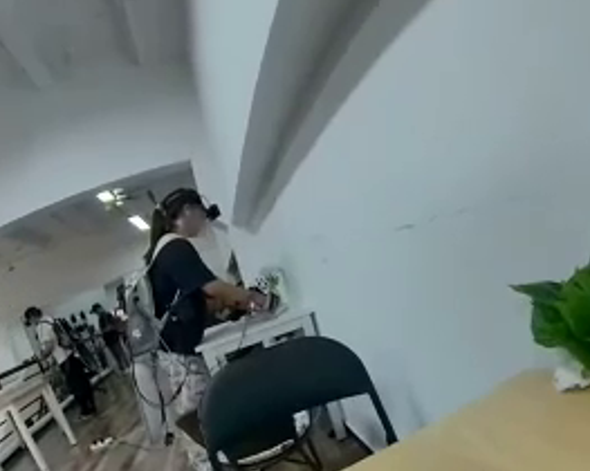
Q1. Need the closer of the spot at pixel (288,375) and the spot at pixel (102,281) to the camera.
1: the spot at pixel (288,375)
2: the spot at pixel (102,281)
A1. 1: the spot at pixel (288,375)

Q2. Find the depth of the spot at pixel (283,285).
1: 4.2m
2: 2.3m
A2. 2: 2.3m

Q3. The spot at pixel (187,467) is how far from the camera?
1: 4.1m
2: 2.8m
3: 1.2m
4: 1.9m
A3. 4: 1.9m

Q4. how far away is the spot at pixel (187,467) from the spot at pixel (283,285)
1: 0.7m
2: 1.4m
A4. 2: 1.4m

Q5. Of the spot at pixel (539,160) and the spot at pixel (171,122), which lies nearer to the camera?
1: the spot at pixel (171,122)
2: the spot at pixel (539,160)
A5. 2: the spot at pixel (539,160)

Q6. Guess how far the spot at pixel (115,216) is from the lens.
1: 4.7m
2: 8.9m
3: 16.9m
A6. 1: 4.7m

